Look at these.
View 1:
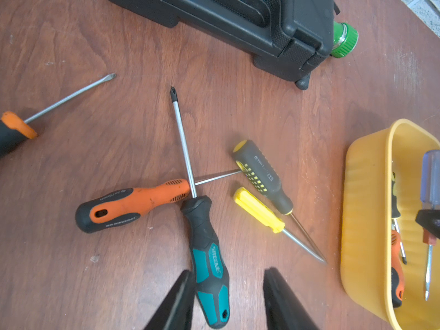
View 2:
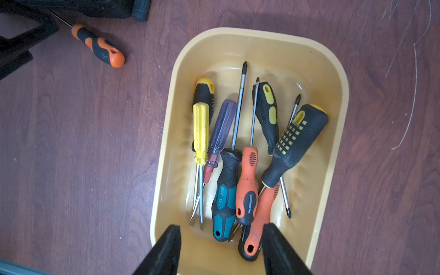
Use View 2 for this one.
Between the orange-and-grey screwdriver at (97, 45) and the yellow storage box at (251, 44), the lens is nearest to the yellow storage box.
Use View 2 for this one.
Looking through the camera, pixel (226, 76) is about 22.7 cm away.
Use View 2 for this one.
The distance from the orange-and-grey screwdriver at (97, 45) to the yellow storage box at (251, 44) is 20.9 cm.
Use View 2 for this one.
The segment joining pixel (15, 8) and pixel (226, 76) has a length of 30.1 cm.
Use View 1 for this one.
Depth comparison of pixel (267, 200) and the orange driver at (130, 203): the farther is pixel (267, 200).
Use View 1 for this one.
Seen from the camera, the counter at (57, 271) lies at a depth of 14.5 cm.
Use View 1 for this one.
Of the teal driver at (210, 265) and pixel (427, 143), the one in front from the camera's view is the teal driver at (210, 265).
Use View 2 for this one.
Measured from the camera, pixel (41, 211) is 28.7 cm away.
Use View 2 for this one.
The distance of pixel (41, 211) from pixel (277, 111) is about 39.4 cm.
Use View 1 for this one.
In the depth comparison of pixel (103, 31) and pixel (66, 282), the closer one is pixel (66, 282).
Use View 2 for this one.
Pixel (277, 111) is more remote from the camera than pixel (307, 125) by 5.6 cm.
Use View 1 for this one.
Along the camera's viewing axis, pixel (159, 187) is 16.3 cm out.
